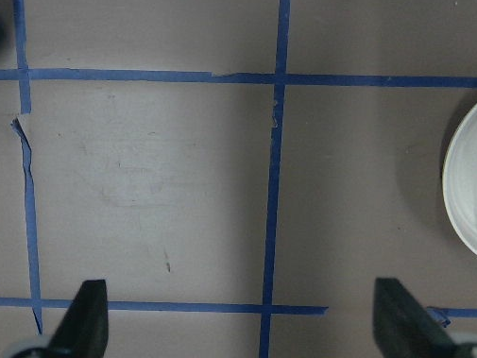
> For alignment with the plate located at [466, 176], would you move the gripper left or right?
Right
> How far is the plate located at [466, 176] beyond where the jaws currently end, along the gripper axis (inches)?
10.5 inches
